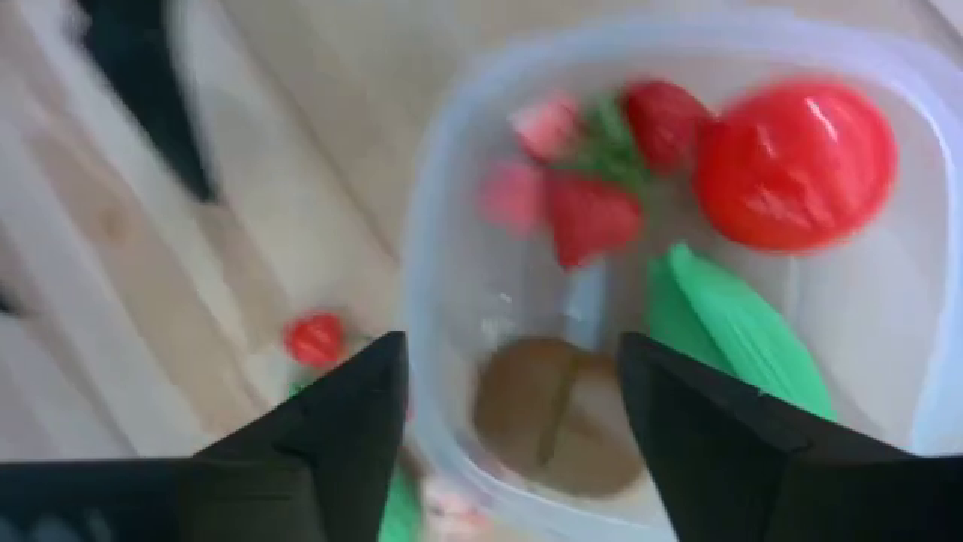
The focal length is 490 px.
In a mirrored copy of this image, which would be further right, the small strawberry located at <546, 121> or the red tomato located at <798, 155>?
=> the small strawberry
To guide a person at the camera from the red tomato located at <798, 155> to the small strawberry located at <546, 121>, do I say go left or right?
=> left
